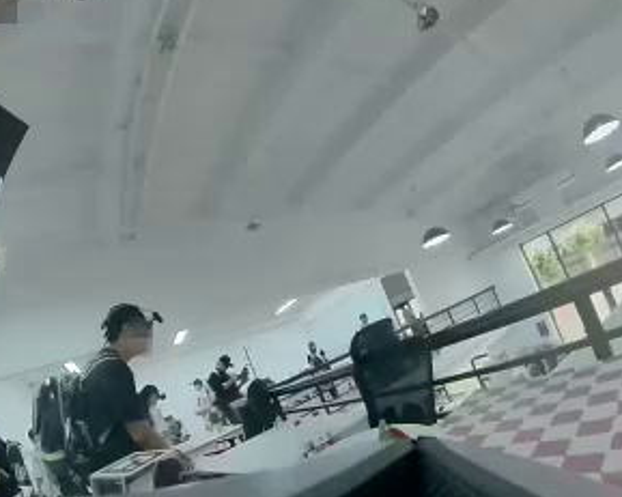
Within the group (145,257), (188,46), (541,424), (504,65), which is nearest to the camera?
(541,424)

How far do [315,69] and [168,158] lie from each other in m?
1.92

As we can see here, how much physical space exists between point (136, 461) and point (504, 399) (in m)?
1.11

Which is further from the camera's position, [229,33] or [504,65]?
[504,65]

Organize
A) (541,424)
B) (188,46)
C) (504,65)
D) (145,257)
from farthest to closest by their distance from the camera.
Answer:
1. (145,257)
2. (504,65)
3. (188,46)
4. (541,424)

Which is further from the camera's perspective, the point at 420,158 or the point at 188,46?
the point at 420,158

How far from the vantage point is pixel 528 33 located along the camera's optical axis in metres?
3.10

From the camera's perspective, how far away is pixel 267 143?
4227 millimetres

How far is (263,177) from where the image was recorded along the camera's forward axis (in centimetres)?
476.4

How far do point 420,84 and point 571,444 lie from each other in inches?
167.83

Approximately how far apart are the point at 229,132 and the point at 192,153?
0.51 meters

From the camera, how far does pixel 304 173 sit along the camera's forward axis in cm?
492.2

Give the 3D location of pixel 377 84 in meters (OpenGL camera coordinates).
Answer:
(0.708, 1.998, -3.768)

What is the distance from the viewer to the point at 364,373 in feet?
5.34

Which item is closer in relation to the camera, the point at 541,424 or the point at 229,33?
the point at 541,424

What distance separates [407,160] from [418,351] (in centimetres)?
441.0

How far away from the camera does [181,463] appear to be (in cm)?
27.4

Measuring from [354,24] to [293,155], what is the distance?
1926 mm

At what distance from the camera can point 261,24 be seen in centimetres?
281.2

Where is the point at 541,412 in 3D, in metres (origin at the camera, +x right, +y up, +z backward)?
(0.622, -0.462, -0.683)

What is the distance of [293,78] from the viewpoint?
134.46 inches

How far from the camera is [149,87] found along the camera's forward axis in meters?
2.73

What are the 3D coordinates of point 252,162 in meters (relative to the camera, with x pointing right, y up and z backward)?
(-0.784, 1.128, -4.466)
